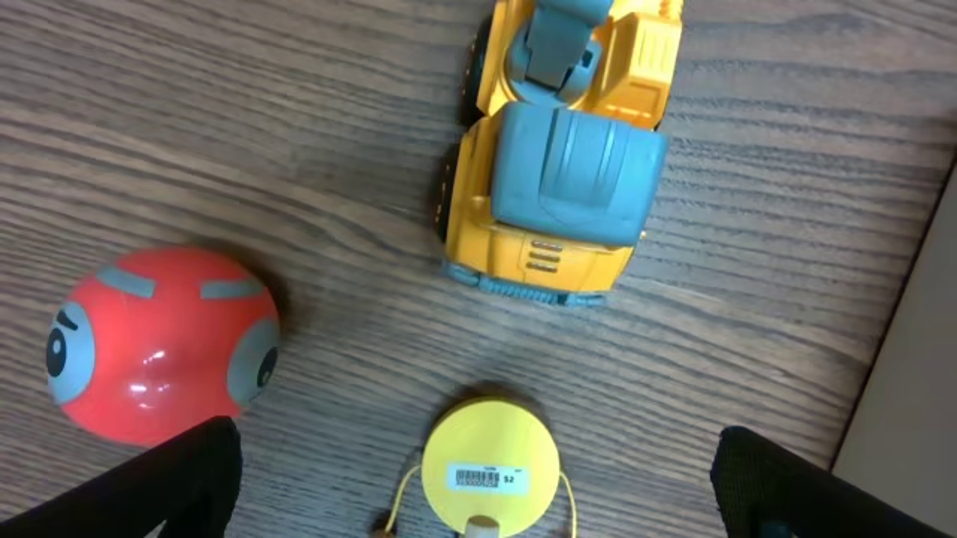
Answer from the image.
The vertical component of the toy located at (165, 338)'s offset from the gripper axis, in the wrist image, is 0.004 m up.
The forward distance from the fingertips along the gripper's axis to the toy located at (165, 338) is 0.030 m.
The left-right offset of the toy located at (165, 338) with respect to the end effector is 0.079 m to the left.
